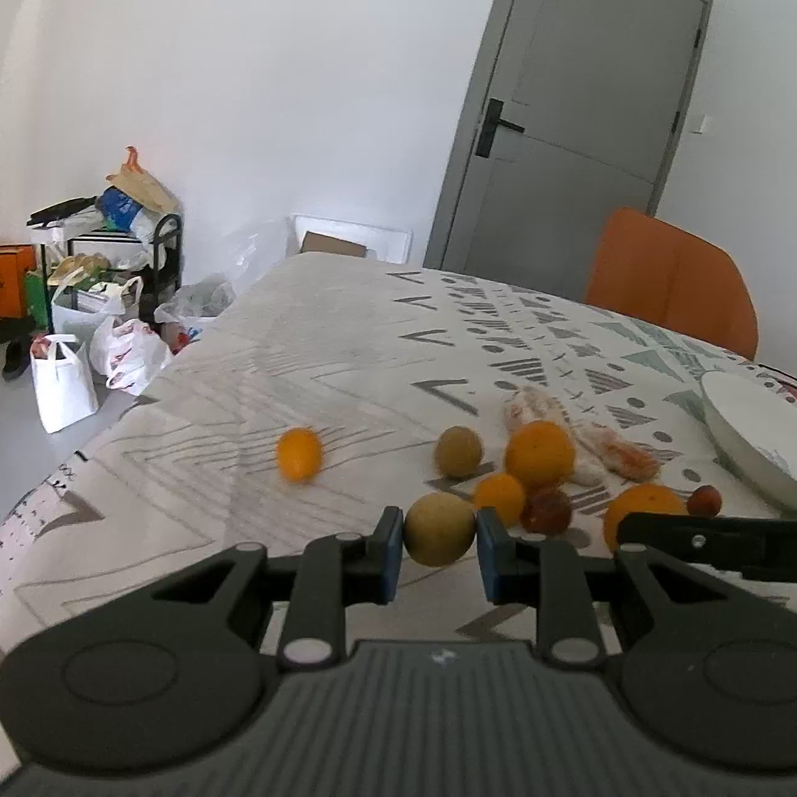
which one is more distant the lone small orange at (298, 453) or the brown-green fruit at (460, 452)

The brown-green fruit

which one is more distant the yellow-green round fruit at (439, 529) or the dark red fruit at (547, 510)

The dark red fruit

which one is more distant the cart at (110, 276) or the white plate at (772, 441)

The cart

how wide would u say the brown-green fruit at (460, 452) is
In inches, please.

About 1.0 inches

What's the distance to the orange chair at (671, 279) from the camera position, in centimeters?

About 87.3 centimeters

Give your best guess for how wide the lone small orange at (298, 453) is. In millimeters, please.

About 23 millimeters

